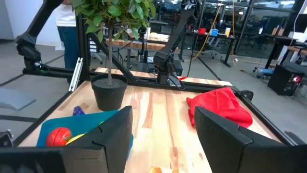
- How far should the hand move laterally to line up with the dark pot at (109, 91)?
- 13.9 centimetres left
- What forward distance along the tool axis separates the fingertips from the dark pot at (109, 91)?
- Approximately 34.3 centimetres
